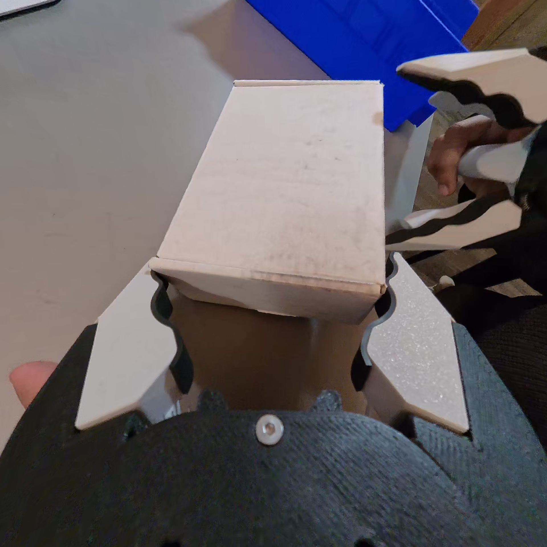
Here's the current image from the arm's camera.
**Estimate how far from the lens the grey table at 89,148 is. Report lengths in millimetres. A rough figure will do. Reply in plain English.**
In this image, the depth of the grey table at 89,148 is roughly 159 mm.

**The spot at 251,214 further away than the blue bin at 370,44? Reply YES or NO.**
NO

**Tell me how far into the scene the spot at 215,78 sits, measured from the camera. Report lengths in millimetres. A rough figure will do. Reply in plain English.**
The picture puts the spot at 215,78 at a depth of 228 mm.

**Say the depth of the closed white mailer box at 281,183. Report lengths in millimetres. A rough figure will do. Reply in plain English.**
The camera sees the closed white mailer box at 281,183 at a depth of 118 mm.

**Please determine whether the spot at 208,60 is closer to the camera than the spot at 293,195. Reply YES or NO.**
NO

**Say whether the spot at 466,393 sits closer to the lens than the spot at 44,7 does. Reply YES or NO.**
YES

